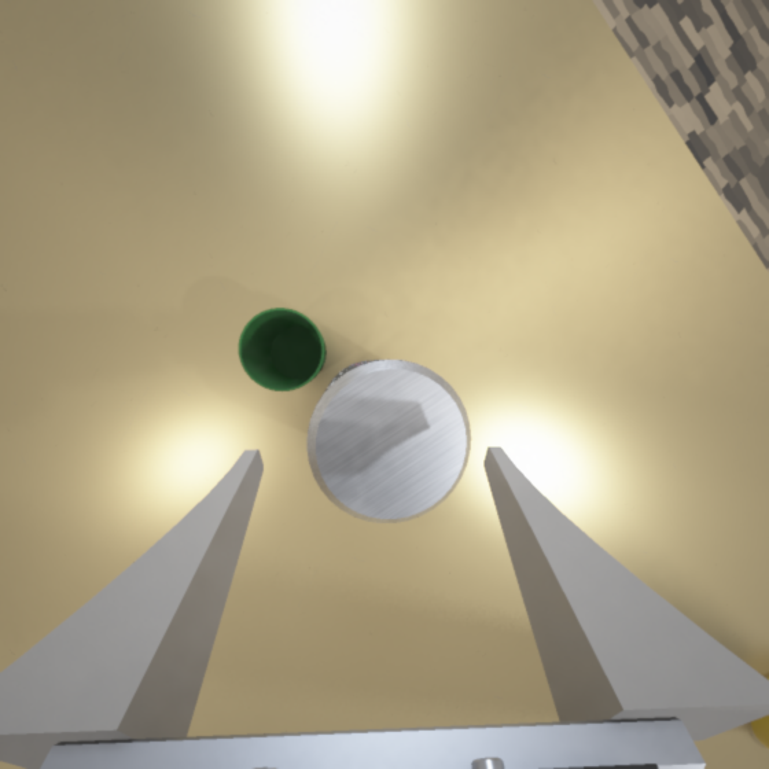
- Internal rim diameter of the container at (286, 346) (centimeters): 4.2 centimetres
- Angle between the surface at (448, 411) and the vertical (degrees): 90°
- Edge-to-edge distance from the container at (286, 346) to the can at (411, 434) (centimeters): 0.9 centimetres
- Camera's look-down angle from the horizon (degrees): 82°
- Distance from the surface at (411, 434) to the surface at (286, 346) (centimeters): 13.3 centimetres
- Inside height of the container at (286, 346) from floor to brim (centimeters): 6.1 centimetres
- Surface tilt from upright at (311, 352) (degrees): 90°
